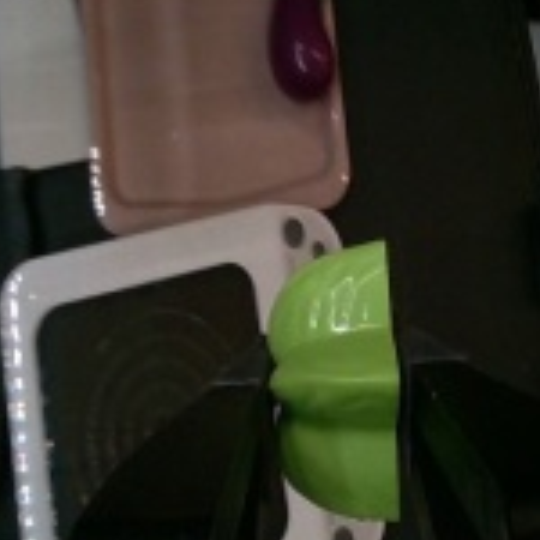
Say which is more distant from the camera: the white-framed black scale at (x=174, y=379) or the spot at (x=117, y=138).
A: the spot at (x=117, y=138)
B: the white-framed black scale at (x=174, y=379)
A
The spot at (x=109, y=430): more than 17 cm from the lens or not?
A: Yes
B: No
A
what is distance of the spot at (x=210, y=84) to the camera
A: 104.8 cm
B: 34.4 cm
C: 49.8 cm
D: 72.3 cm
B
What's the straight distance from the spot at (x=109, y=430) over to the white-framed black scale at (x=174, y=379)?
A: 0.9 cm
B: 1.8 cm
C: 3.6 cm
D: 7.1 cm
C
